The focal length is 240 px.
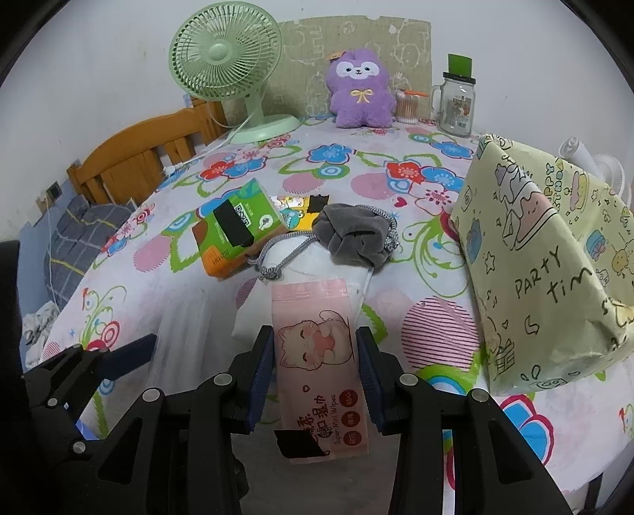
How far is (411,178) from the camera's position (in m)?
0.273

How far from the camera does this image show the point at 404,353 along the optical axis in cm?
13.9

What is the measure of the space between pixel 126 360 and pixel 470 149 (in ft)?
1.823

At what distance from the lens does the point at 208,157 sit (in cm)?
41.9

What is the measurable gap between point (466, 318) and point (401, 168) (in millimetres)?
226

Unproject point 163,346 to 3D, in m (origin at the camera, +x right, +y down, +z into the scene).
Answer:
(-0.112, 0.055, 0.150)

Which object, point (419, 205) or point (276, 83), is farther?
point (276, 83)

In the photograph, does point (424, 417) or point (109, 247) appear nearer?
point (424, 417)

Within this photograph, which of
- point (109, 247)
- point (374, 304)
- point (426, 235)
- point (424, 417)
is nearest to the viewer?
point (424, 417)

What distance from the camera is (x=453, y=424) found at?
0.061 meters

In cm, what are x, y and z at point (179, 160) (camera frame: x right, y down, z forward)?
(-43.9, -36.0, 64.6)

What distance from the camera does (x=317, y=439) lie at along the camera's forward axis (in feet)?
0.307

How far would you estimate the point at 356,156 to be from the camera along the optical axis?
1.082 ft

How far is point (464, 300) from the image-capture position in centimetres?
15.5

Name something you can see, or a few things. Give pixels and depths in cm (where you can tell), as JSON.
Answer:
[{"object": "pink wipes pack", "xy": [317, 353], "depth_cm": 10.9}, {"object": "box", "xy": [547, 254]}]

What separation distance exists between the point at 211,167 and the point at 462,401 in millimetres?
452

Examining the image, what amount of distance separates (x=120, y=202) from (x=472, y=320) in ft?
3.950

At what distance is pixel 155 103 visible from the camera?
508 mm
